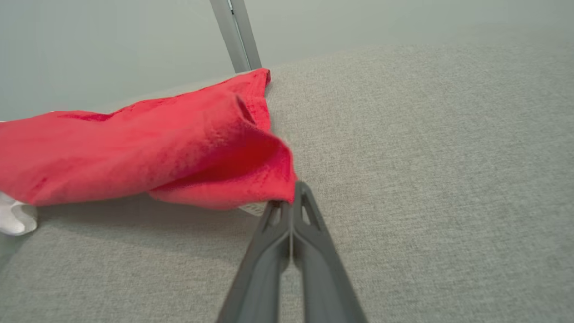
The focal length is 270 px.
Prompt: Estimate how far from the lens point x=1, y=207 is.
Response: 20.5 cm from the camera.

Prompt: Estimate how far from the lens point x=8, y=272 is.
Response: 18.9 cm from the camera.

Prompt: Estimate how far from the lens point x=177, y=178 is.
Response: 14.0 cm from the camera.

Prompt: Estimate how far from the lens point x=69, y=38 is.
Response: 64.7 cm from the camera.

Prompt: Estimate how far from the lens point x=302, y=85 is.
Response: 30.7 cm from the camera.

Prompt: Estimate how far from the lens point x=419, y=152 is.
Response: 19.3 cm from the camera.

